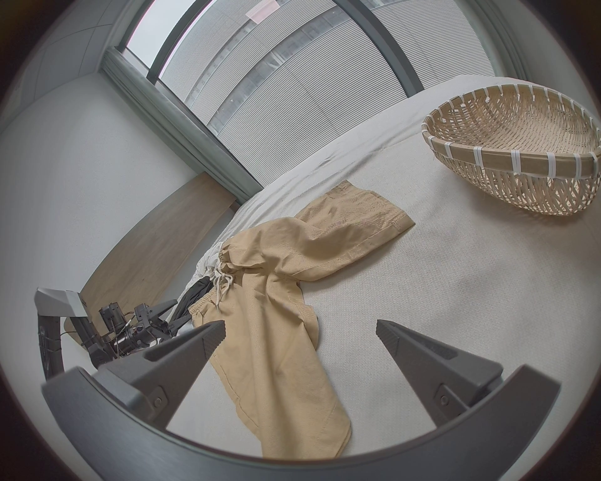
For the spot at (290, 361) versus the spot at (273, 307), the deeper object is the spot at (273, 307).
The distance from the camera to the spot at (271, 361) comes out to 0.15 m.
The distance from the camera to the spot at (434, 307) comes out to 0.10 m.
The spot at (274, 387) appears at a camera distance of 0.13 m.
